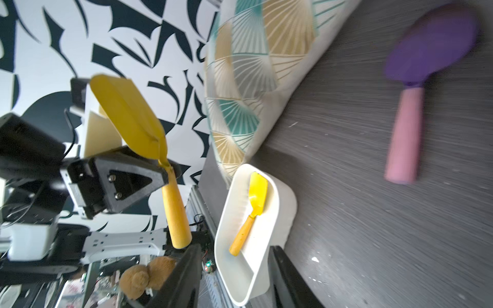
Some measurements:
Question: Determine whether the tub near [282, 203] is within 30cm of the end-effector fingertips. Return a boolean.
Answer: True

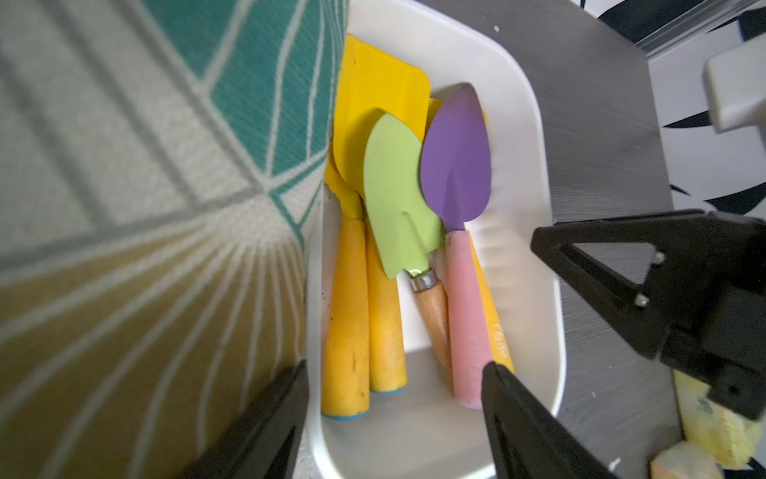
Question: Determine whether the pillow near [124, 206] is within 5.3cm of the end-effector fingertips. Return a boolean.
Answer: False

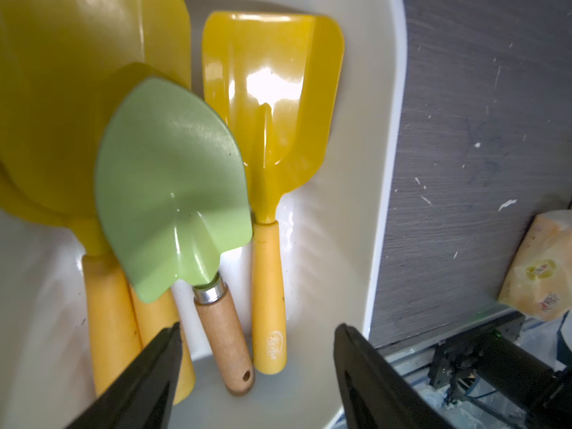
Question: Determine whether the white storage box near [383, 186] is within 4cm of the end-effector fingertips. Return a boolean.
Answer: False

